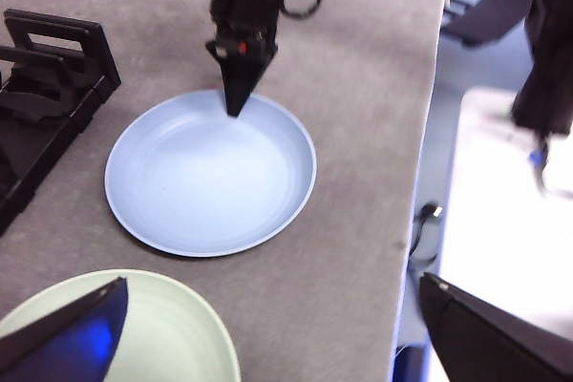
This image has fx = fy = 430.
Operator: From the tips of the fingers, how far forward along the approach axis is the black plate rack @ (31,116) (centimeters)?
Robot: 36.1 centimeters
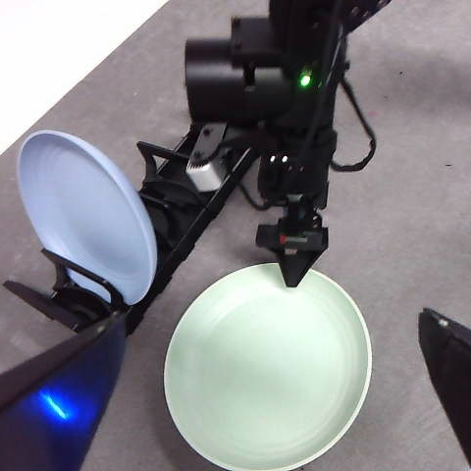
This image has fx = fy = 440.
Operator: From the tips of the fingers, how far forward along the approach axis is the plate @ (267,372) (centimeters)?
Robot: 25.2 centimeters
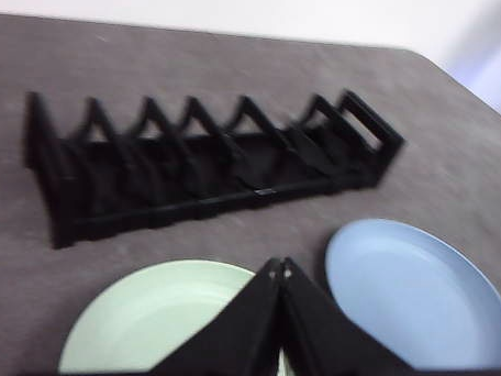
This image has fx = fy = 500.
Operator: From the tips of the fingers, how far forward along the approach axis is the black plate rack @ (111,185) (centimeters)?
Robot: 31.2 centimeters
